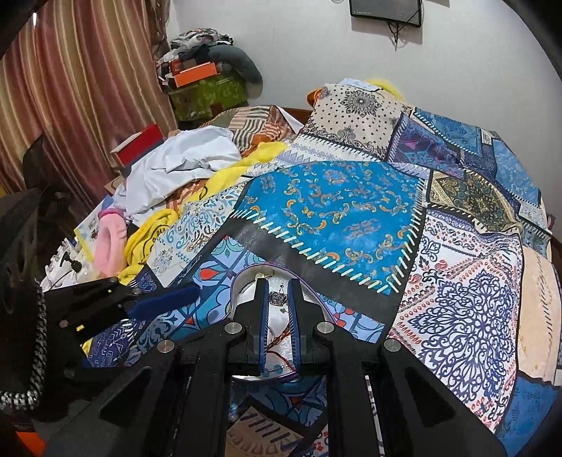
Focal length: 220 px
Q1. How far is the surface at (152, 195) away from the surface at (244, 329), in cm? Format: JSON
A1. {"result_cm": 62.8}

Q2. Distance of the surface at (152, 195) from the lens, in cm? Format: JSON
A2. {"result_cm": 57.5}

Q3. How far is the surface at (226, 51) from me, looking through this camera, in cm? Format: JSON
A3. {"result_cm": 104.1}

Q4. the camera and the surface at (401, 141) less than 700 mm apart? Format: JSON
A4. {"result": true}

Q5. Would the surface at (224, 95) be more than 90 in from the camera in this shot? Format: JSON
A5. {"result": false}

